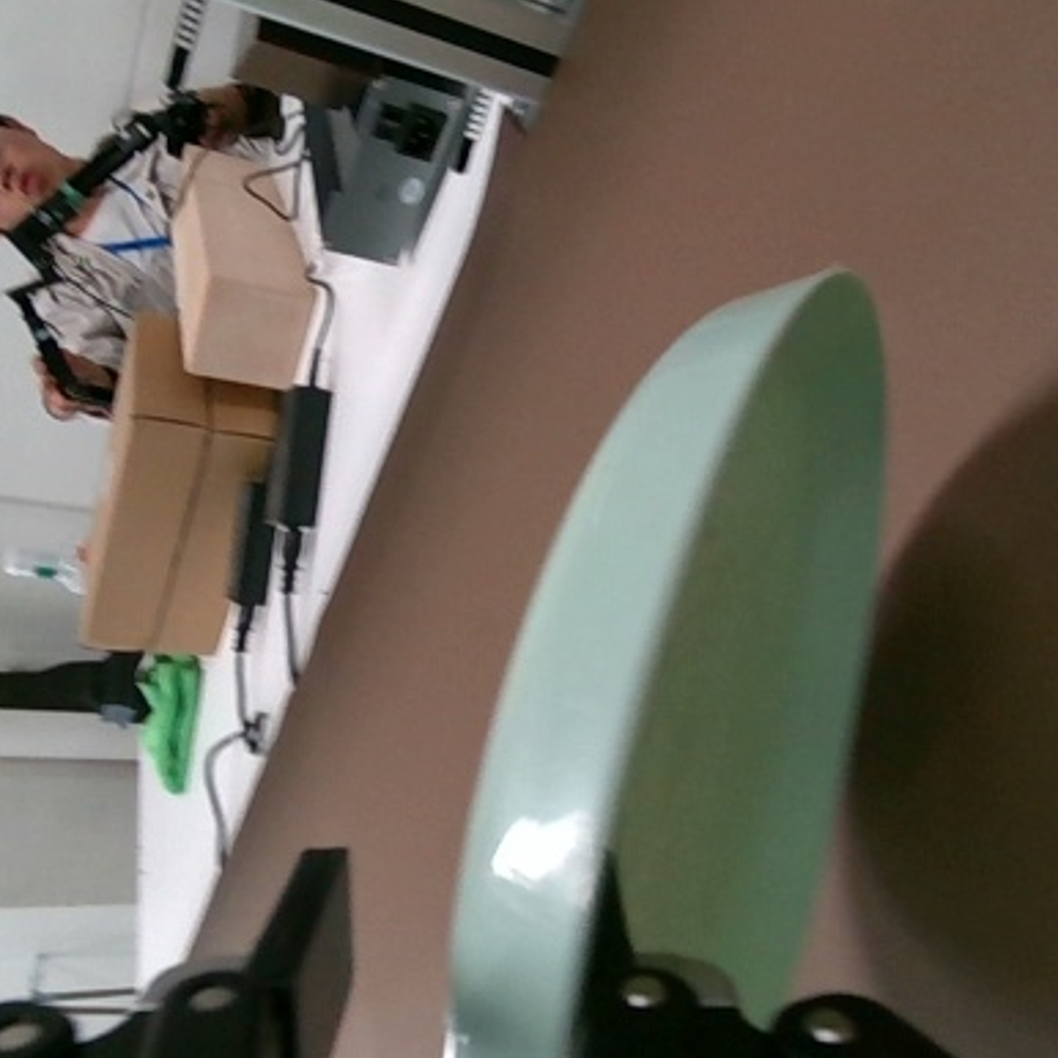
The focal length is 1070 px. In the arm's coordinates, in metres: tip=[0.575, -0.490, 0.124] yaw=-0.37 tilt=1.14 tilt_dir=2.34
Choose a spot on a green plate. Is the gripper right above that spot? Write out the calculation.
Green plate: at (661, 618)
Going straight down, the gripper lands at: (1020, 879)
Gap right in the image ≈ 0.052 m (as if seen from straight overhead; perspective puts the point's pixel left of the landing spot)
Gap up in the image ≈ 0.036 m
Image right, in the arm's axes = (cos(yaw), sin(yaw)) = (cos(-0.37), sin(-0.37)) = (0.932, -0.362)
Image up, in the arm's axes = (-sin(yaw), cos(yaw)) = (0.362, 0.932)
Move = gap right × image right + gap up × image up = 0.052 × (0.932, -0.362) + 0.036 × (0.362, 0.932) = (0.061, 0.015) m
Target = tip + move = (0.575, -0.490) + (0.061, 0.015) = (0.636, -0.475) m
Distance to move = √(0.061² + 0.015²) = 0.063 m
Lined up (within 0.02 m)? 0.063 ≥ 0.02, so no
